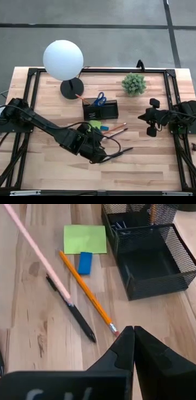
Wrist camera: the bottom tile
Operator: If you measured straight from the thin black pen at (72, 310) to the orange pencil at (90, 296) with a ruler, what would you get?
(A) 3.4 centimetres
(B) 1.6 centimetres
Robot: (A)
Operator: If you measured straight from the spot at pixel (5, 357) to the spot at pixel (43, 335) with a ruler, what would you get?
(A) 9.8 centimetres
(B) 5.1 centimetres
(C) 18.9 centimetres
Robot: (B)
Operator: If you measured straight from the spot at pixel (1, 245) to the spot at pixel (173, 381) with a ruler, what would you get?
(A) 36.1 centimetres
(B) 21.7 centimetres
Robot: (A)
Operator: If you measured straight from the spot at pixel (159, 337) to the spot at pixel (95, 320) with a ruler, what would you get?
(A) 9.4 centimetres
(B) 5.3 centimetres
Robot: (A)
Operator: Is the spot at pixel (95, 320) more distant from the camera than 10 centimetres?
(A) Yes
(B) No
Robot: (A)
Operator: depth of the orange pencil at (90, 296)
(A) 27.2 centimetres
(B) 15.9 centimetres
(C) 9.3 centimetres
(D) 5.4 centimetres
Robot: (A)
